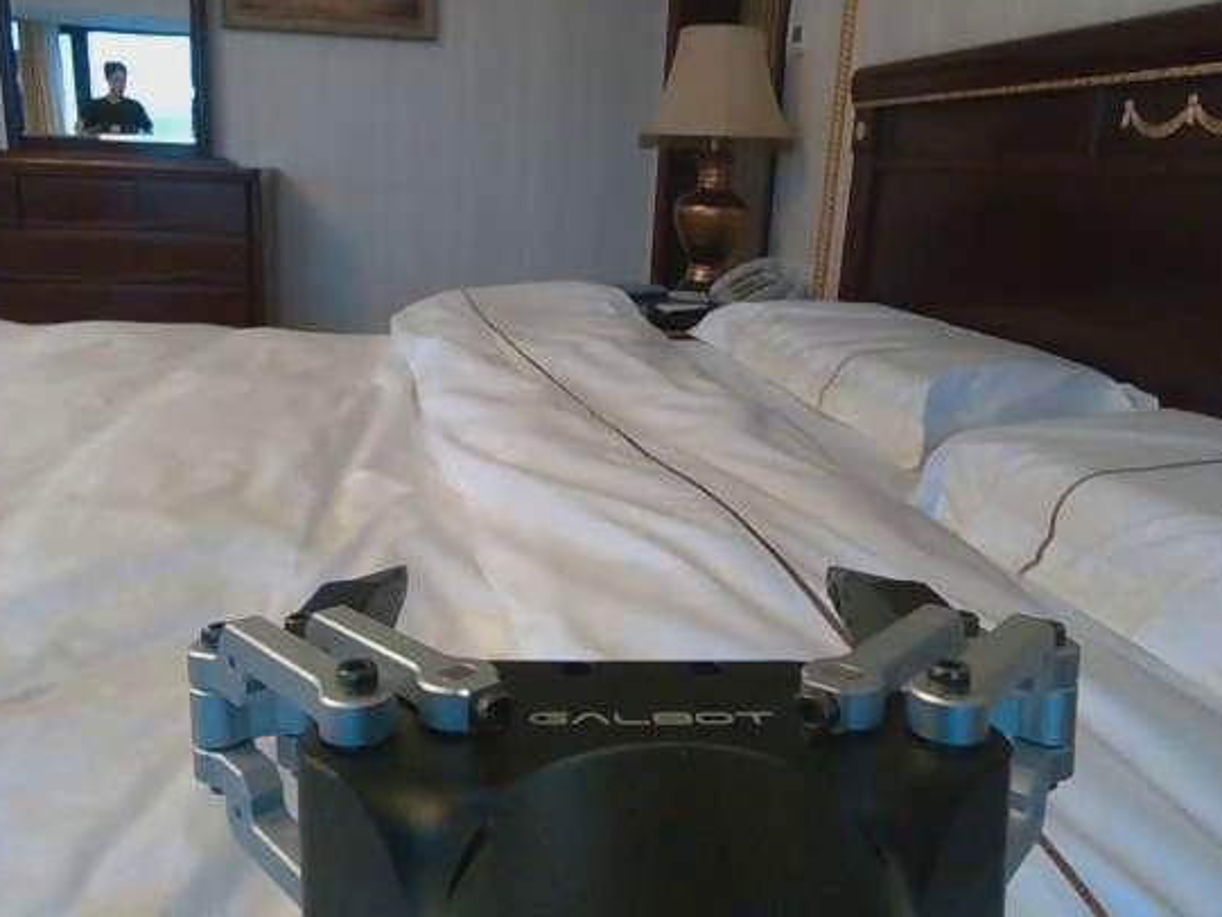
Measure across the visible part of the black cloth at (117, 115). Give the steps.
True span ~ 22.4 cm
Opposite edges: (82, 115), (145, 115)
Span in the image = 145 - 82 = 63 px
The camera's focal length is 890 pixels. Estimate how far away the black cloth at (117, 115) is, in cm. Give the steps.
Distance from the camera = focal length * true span / span in the image = 890 * 22.4 / 63 = 316.4 cm
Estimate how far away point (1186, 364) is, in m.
1.240
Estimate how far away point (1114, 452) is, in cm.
90.8
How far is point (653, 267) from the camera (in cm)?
381.0
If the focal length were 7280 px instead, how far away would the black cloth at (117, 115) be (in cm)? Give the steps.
Distance from the camera = focal length * true span / span in the image = 7280 * 22.4 / 63 = 2588.4 cm
